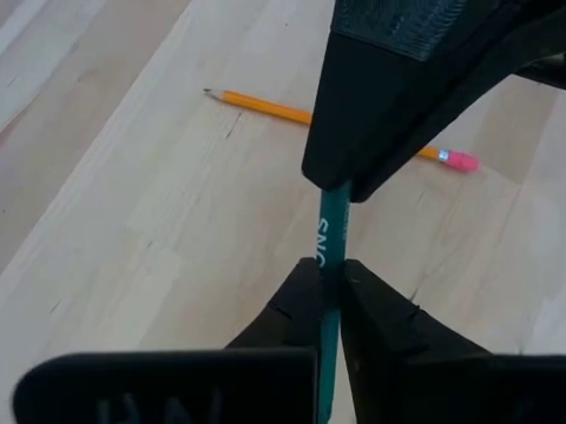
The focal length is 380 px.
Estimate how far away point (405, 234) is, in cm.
27.1
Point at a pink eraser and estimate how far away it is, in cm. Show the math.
Position in the image: (462, 160)
Edges: (448, 157), (477, 167)
Size in pixels = √((477 - 448)² + (167 - 157)²) = 31 px
Real size ≈ 2.3 cm
Distance from the camera = focal length × real size / size in pixels = 380 × 2.3 / 31 = 28.2 cm
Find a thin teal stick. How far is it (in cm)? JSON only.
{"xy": [336, 199], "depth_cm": 9.8}
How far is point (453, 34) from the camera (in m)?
0.07
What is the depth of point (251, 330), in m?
0.07
